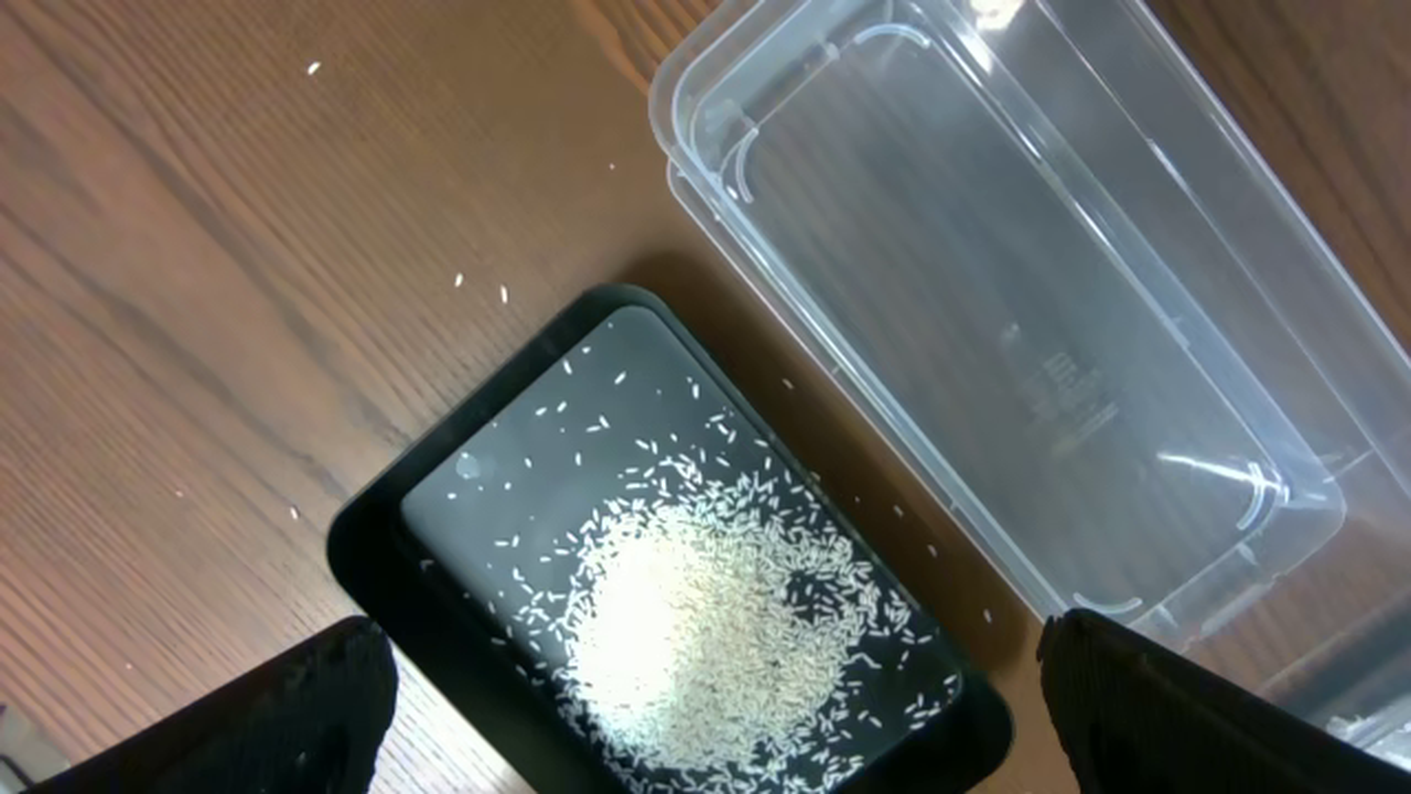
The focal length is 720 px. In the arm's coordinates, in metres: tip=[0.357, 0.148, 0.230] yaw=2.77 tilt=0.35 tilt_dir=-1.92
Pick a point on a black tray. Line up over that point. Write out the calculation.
Black tray: pixel (408, 594)
Where the gripper would land: (712, 414)
Error right in the picture ≈ -0.144 m
Error up in the picture ≈ -0.087 m
Picture right, in the arm's axes = (cos(yaw), sin(yaw)) = (cos(2.77), sin(2.77)) = (-0.932, 0.363)
Picture up, in the arm's axes = (-sin(yaw), cos(yaw)) = (-0.363, -0.932)
Move = error right × picture right + error up × picture up = -0.144 × (-0.932, 0.363) + (-0.087) × (-0.363, -0.932) = (0.166, 0.029) m
New position = tip + move = (0.357, 0.148) + (0.166, 0.029) = (0.523, 0.177) m
Length of the move = √(0.166² + 0.029²) = 0.169 m
Lined up to begin with (within 0.02 m)? 0.169 ≥ 0.02, so no
